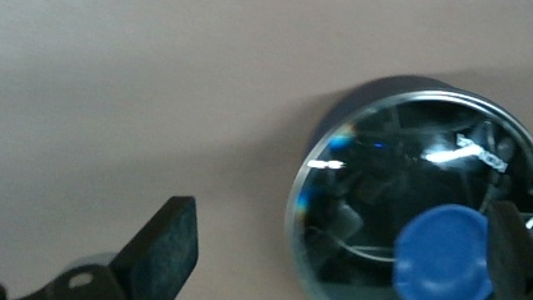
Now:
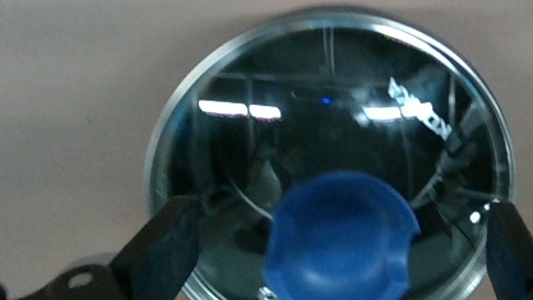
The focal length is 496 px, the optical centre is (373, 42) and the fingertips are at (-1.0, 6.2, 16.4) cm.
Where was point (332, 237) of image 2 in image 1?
[438, 253]
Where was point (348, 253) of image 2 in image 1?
[451, 264]
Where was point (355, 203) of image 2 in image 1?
[452, 227]
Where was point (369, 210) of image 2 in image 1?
[462, 230]
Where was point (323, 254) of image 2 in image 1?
[433, 267]
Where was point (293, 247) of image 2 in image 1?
[416, 265]
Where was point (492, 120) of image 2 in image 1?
[531, 153]
